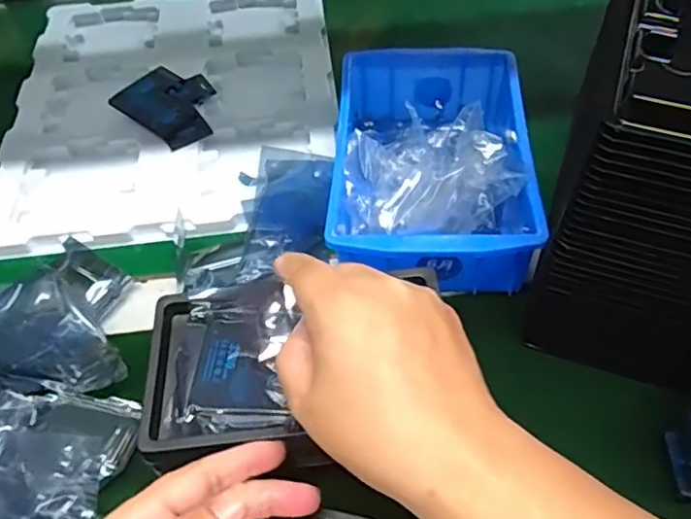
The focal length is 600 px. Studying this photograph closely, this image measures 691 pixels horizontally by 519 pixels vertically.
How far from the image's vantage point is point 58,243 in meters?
0.45

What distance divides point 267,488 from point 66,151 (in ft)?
1.20

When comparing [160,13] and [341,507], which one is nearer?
[341,507]

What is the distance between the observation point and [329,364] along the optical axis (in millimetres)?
230

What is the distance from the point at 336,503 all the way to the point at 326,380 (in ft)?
0.39

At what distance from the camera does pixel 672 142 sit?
23.9 centimetres

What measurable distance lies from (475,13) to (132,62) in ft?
1.16

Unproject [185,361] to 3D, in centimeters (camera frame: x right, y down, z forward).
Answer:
(-8.6, 5.5, 32.8)

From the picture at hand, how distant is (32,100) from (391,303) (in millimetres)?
463

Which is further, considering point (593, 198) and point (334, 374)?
point (593, 198)

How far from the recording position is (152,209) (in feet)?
1.51

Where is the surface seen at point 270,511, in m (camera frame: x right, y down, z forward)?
(-0.034, 0.115, 0.275)

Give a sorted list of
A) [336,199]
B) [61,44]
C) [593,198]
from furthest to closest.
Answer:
1. [61,44]
2. [336,199]
3. [593,198]

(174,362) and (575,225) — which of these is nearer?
(575,225)

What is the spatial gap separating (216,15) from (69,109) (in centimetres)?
18.0

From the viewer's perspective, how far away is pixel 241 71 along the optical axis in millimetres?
568

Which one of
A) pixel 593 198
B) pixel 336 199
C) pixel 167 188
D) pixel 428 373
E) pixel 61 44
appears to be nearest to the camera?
pixel 428 373

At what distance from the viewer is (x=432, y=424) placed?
21.7cm

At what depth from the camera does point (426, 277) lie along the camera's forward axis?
340 mm

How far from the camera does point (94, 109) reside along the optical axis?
0.55 metres

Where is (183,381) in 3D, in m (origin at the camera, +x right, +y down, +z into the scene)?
(-0.085, 0.064, 0.320)

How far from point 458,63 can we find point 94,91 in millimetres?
333

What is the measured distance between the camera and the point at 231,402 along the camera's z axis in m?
0.31
